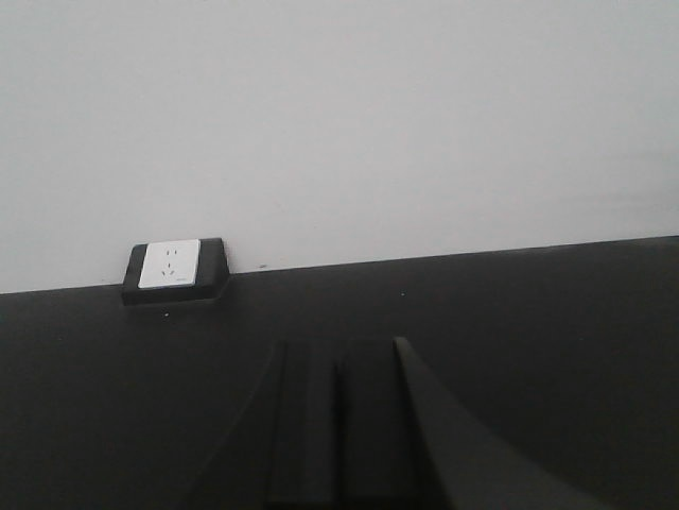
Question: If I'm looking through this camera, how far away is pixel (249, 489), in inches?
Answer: That's 2.8 in.

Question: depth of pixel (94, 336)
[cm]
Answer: 72.4 cm, roughly.

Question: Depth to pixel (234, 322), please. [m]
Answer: The camera is 0.718 m from pixel (234, 322).

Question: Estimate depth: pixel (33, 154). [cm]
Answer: Around 81.2 cm.

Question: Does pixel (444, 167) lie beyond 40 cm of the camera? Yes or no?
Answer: yes

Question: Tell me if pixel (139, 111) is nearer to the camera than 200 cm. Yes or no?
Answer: yes

